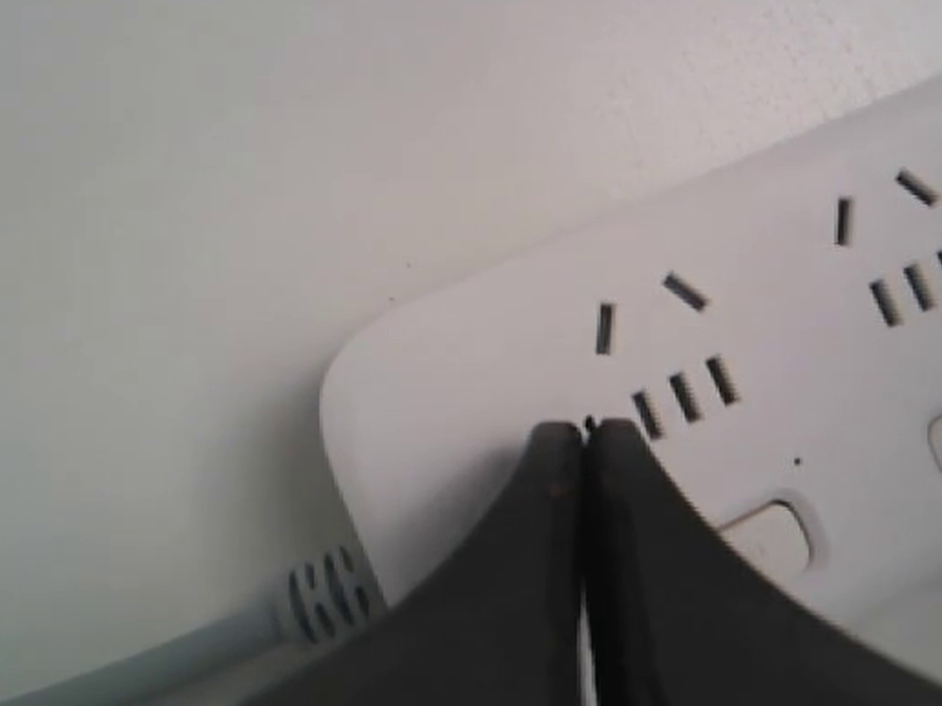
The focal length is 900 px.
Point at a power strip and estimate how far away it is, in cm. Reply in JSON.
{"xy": [875, 336], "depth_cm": 14.1}
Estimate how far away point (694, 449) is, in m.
0.134
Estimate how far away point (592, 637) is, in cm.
10.8
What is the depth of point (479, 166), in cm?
16.0
